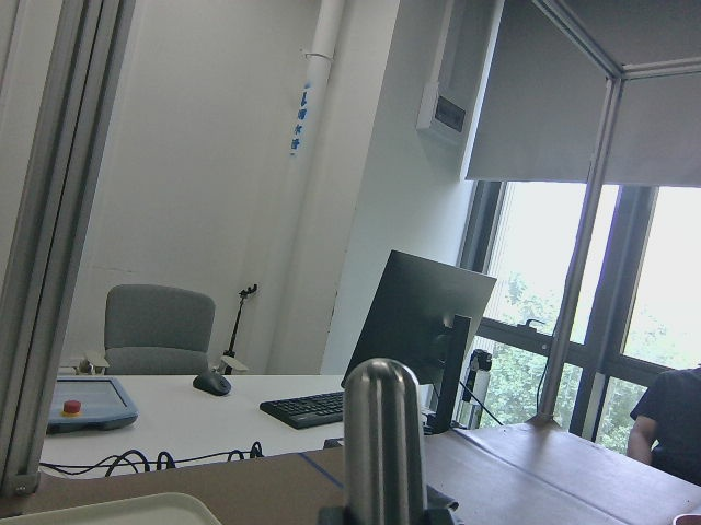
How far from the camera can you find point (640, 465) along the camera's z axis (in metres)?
1.136

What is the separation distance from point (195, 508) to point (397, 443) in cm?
53.0

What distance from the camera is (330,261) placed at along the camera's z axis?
2527 mm

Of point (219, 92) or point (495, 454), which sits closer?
point (495, 454)

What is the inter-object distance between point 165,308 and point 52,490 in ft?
5.264

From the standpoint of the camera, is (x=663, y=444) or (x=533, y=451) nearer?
(x=533, y=451)

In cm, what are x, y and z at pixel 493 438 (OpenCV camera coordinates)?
(31.1, 37.8, 111.3)

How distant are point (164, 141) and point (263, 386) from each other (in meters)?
1.552

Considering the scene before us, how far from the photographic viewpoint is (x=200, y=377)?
1.353 meters

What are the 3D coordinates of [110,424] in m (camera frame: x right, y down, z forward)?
(-0.459, 0.304, 0.969)

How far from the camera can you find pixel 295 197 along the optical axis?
2661 millimetres

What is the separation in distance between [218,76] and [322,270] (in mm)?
1142

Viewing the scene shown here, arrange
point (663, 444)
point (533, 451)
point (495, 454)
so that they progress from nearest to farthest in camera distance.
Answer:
point (495, 454)
point (533, 451)
point (663, 444)

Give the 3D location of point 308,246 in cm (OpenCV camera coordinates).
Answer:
(-22.1, -9.8, 264.1)

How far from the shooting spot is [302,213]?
2696mm

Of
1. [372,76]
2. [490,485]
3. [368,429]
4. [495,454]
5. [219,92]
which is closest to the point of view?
[368,429]

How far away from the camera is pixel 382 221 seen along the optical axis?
8.548ft

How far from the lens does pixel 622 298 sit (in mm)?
2576

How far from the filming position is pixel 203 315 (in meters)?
2.210

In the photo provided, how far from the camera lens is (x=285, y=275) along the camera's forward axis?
271.9cm

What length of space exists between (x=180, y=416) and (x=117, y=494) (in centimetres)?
55.5

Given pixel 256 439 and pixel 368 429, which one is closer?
pixel 368 429

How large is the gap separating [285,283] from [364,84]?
1093mm
